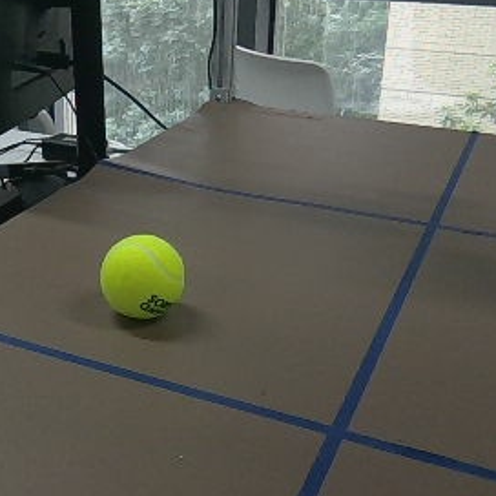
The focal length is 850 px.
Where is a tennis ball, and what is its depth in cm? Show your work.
Pixel: (141, 278)
Edges: (101, 277), (183, 277)
Apparent size = 183 - 101 = 82 px
Physical size ≈ 6.6 cm
Distance from the camera = focal length · physical size / apparent size = 850 · 6.6 / 82 = 68.4 cm
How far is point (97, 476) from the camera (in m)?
0.509
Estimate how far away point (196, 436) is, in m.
0.546
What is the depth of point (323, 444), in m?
0.539
